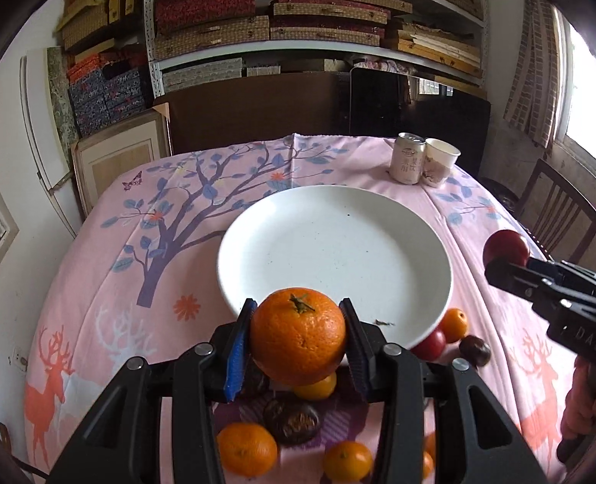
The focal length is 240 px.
Input: Find the depth of pixel 371,318.
Output: 21.2cm
Input: Can you tell how far pixel 204,269 is from the camera?
Output: 26.8cm
Input: Seen from the camera, which is farther off, pixel 176,128 or pixel 228,426?
Output: pixel 176,128
